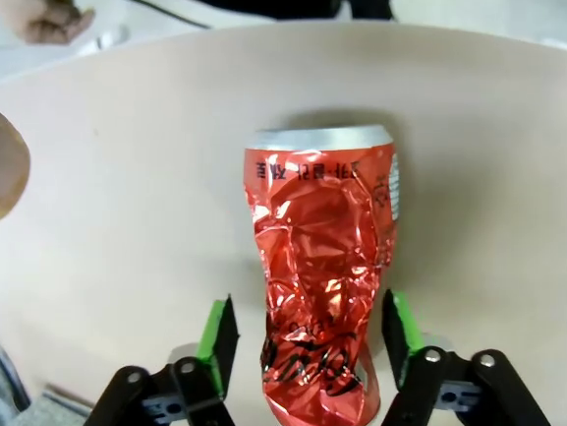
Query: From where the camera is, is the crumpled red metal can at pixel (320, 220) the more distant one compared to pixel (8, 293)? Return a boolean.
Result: false
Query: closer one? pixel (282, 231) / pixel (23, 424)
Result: pixel (282, 231)
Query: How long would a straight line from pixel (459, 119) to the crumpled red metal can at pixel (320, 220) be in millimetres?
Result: 73 millimetres
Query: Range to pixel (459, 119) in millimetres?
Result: 131 millimetres
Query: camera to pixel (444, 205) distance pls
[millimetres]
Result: 141 millimetres
